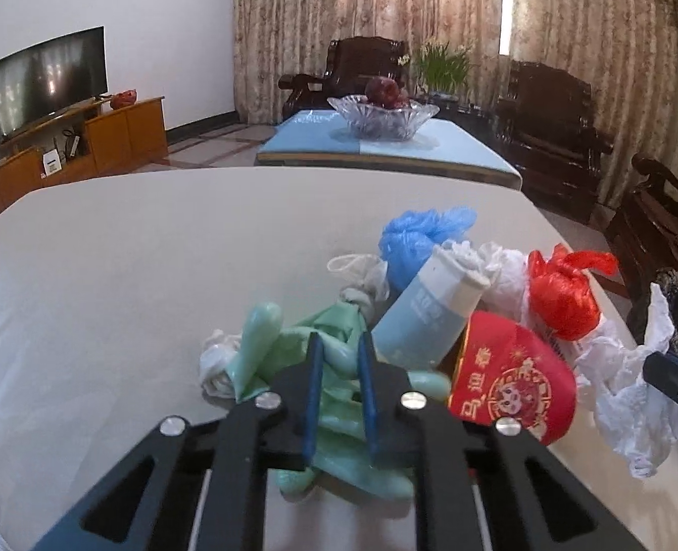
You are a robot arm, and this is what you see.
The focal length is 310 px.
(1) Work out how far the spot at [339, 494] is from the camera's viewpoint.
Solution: 0.13 m
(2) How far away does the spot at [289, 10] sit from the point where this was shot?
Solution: 2.42 m
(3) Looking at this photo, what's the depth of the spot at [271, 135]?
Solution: 2.91 m
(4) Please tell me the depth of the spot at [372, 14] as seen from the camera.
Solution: 2.12 m
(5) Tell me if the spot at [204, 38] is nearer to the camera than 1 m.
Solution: nope
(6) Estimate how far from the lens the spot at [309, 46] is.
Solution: 2.61 m
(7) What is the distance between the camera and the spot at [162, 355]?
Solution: 0.20 m
